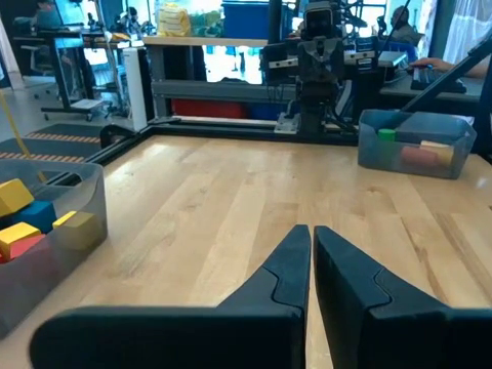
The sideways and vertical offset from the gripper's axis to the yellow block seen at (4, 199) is 31.8 cm left and 8.2 cm down.
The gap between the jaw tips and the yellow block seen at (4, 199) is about 40.8 cm.
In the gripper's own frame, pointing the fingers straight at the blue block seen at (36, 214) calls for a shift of 29.2 cm left and 10.3 cm down.
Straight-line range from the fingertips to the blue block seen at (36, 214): 39.7 cm.
